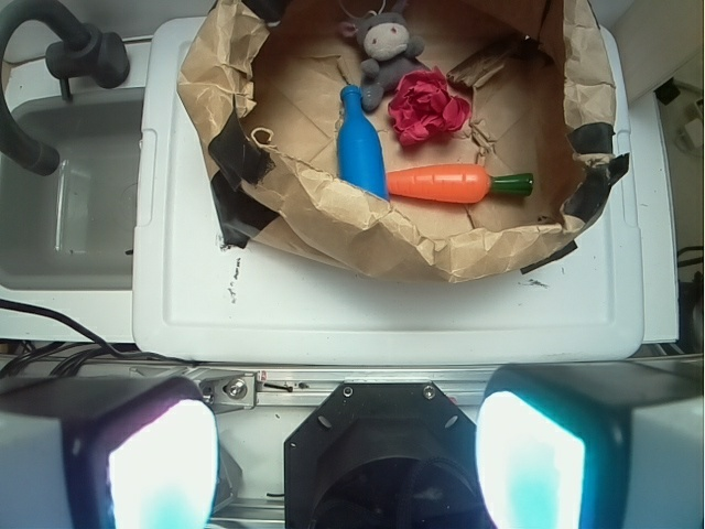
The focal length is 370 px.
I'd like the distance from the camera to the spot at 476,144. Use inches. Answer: about 11.2 in
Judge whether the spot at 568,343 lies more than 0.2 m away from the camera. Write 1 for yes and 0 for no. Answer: 1
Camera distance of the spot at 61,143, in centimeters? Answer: about 31.4 cm
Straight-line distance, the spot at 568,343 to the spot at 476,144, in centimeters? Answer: about 17.0 cm
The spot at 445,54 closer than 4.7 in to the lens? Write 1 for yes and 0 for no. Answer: 0
